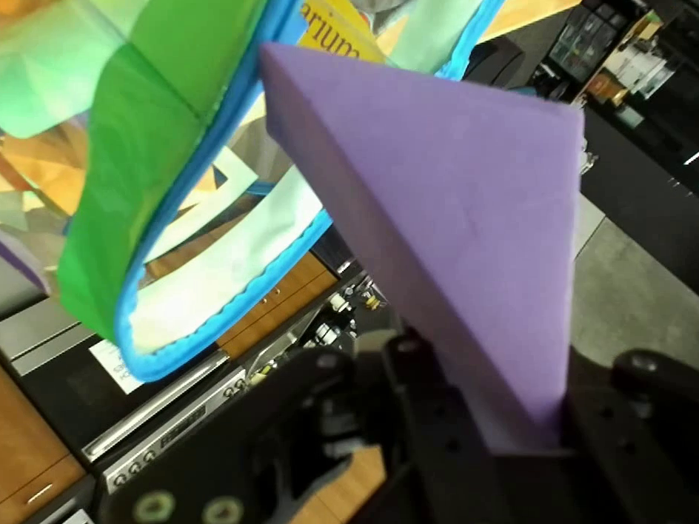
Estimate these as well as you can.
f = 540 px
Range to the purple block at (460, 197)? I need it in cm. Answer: 11.6 centimetres
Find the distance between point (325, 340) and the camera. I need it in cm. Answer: 331.5 centimetres
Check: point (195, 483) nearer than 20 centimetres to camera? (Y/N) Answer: Y
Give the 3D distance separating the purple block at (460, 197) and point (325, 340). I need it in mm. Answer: 3242 millimetres
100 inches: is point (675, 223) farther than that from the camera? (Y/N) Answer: Y
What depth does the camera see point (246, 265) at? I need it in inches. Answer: 14.0 inches
